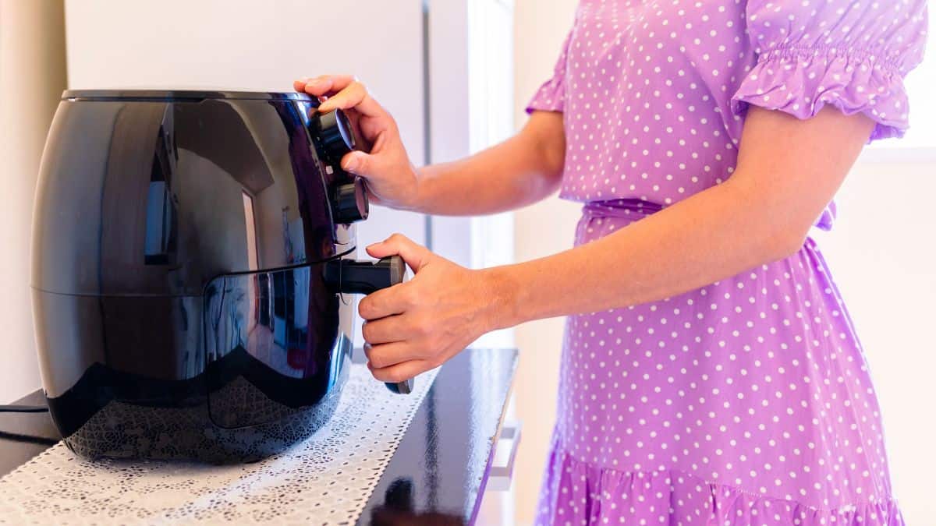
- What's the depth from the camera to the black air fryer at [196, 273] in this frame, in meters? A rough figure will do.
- The depth is 1.09 m.
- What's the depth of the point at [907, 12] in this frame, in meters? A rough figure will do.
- The depth is 1.23 m.
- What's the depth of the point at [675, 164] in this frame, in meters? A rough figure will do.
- The depth is 1.34 m.
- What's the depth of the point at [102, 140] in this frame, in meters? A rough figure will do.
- The depth is 1.11 m.
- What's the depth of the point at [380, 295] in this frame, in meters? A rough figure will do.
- The depth is 1.14 m.
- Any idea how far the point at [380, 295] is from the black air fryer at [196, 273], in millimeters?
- Just about 155 mm.
